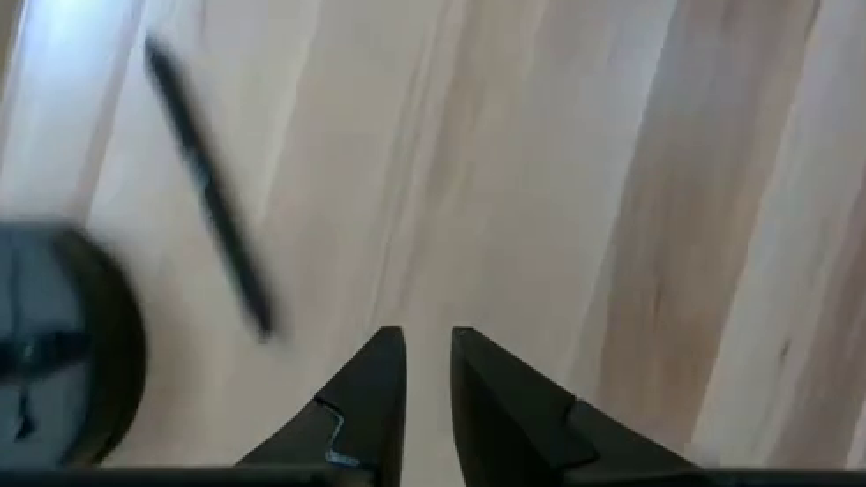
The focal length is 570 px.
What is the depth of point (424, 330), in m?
0.22
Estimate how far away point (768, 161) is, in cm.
19.0
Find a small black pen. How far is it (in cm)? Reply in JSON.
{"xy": [159, 60], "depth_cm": 25.5}
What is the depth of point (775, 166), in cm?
18.9
